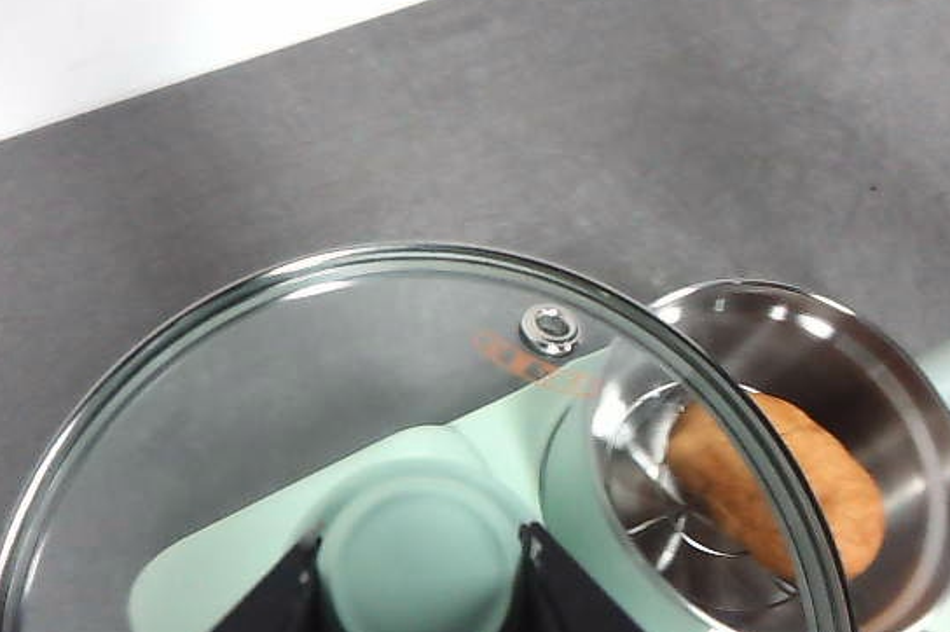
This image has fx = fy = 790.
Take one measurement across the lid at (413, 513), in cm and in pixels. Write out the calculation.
Physical size ≈ 15.2 cm
Edge pixels: (16, 513), (816, 513)
Size in pixels = 816 - 16 = 800 px
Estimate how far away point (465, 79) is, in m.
0.571
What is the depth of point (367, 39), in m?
0.579
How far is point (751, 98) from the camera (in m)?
0.589
